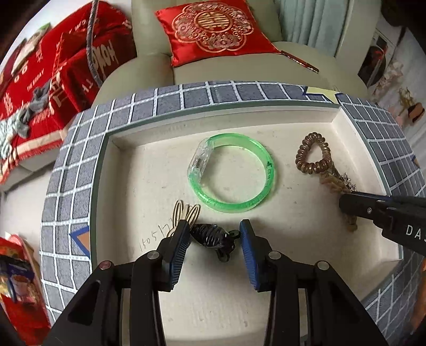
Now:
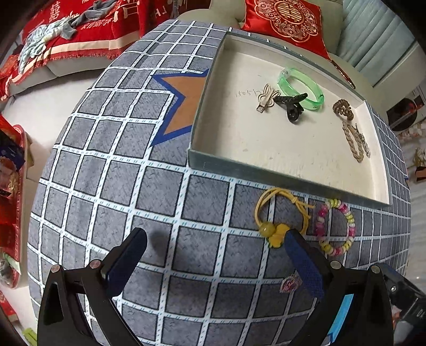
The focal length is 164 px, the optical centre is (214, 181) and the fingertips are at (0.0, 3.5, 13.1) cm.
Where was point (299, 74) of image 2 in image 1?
[227, 139]
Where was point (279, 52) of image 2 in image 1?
[187, 119]
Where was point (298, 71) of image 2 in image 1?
[225, 133]
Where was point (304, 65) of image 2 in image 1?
[233, 113]
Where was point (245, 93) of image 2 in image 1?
[149, 239]
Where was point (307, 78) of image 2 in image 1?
[242, 139]
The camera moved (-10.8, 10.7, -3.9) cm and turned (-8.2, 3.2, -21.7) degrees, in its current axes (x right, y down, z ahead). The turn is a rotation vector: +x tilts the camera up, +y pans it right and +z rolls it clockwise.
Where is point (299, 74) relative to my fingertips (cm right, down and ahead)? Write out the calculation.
Match in image 1: (227, 139)
Lens distortion: too large to triangulate
Depth ≈ 18.7 cm
Right of the camera ≈ 12.9 cm
Down from the camera ≈ -16.3 cm
Offset = (right, down, depth) - fingertips = (12.9, -16.3, 18.7) - (0.0, 3.5, 13.1) = (12.9, -19.8, 5.6) cm
Would the fingertips close on that exact spot? no
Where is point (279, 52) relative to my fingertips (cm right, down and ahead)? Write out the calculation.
Match in image 1: (187, 119)
Lens distortion: too large to triangulate
Depth ≈ 17.9 cm
Right of the camera ≈ 9.8 cm
Down from the camera ≈ -19.7 cm
Offset = (right, down, depth) - fingertips = (9.8, -19.7, 17.9) - (0.0, 3.5, 13.1) = (9.8, -23.2, 4.8) cm
Would the fingertips close on that exact spot? no
